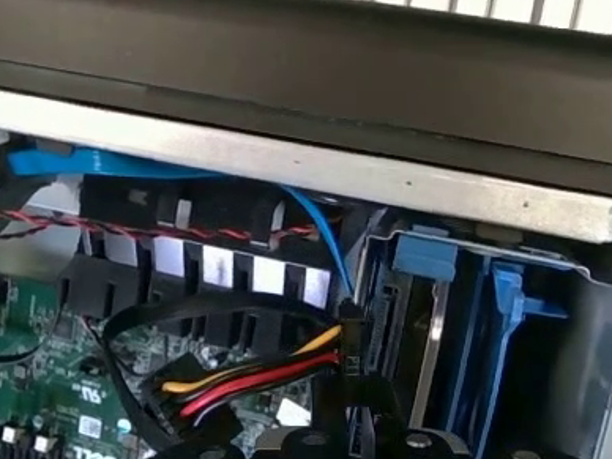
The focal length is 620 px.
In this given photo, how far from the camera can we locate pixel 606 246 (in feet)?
0.516

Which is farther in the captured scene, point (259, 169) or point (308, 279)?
point (308, 279)

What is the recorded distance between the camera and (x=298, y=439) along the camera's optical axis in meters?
0.110

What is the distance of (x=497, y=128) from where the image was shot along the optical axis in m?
0.146

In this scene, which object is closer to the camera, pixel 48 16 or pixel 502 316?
pixel 48 16

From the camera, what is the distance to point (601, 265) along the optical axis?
160 mm

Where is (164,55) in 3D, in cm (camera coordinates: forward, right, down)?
(16.0, -3.7, -4.5)

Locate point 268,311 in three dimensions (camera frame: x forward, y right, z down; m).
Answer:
(0.244, -0.015, 0.032)

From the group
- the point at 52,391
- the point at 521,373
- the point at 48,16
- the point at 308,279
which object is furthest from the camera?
the point at 52,391

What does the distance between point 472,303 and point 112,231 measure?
0.140 m

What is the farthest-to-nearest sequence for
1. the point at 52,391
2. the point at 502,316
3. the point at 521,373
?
the point at 52,391, the point at 521,373, the point at 502,316

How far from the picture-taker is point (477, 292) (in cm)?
20.5

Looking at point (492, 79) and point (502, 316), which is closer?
point (492, 79)

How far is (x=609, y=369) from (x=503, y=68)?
8.4 centimetres

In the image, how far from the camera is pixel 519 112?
0.475 feet

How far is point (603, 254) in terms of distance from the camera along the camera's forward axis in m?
0.159

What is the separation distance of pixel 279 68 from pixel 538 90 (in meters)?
0.062

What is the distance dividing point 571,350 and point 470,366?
33 mm

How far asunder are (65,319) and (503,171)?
0.281 meters

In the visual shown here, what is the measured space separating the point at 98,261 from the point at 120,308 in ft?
0.071

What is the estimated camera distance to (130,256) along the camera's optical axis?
9.94 inches

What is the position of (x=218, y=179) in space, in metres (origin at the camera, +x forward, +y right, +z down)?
(0.231, -0.033, -0.019)

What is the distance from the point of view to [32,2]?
167mm
